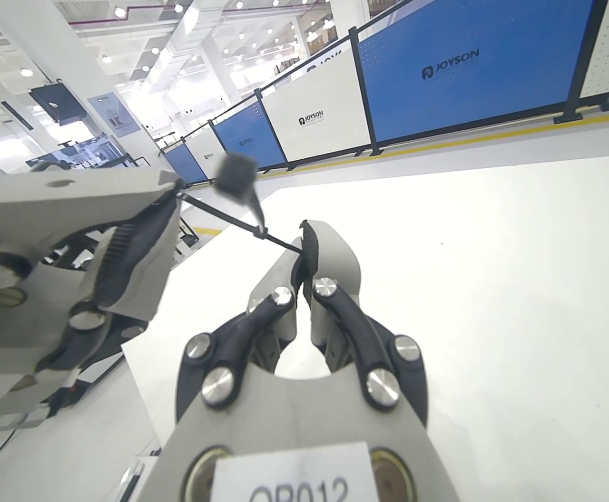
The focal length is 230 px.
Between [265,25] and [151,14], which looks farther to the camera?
[265,25]

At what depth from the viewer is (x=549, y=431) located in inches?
5.45

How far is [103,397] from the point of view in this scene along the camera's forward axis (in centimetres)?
127.5

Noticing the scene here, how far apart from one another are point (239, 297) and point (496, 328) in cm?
33.8

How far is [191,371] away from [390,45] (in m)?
2.509

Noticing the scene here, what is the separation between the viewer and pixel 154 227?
0.064 metres

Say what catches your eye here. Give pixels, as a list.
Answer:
- thin black zip tie [223, 216]
- small knot [260, 232]
- blurred dark block [235, 178]

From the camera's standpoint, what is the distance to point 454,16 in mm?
1505

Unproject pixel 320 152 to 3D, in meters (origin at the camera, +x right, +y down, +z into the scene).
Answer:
(0.154, -1.127, 2.758)

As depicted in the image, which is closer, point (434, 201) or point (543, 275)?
point (543, 275)

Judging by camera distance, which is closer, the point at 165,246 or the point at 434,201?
the point at 165,246

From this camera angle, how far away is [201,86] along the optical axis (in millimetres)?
5040

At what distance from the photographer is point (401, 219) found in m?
0.368

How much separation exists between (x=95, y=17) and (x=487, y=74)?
5.941m

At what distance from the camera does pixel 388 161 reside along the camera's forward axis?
2.091 m

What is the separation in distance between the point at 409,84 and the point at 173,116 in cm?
507.2

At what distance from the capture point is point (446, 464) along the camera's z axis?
5.68 inches

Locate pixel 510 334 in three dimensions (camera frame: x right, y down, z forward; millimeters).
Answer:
(177, 83, 189)
